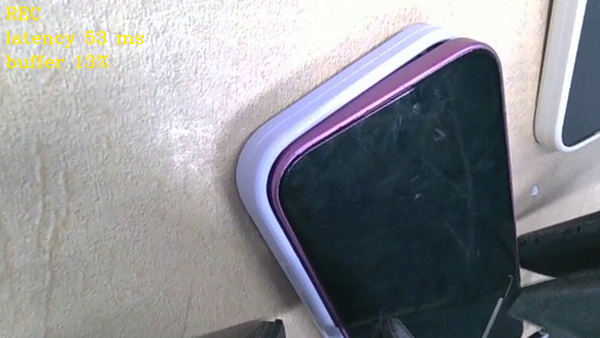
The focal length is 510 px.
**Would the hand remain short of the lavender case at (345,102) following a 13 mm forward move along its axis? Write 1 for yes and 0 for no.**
1

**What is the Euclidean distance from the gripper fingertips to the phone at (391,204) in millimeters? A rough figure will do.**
41 mm

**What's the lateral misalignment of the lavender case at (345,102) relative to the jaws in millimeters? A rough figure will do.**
5 mm to the right

